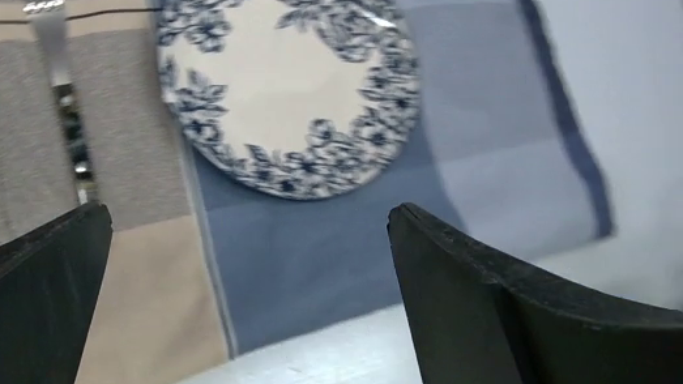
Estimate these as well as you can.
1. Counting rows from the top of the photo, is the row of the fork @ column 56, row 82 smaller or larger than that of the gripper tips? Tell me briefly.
The row number is smaller for the fork @ column 56, row 82.
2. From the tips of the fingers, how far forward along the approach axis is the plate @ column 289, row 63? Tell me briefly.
23.5 centimeters ahead.
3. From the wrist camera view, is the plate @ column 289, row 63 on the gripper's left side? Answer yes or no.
No
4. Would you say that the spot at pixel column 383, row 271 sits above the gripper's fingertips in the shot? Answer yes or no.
No.
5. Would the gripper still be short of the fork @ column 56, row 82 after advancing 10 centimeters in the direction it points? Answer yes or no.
Yes
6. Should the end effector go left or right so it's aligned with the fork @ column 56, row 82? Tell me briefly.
left
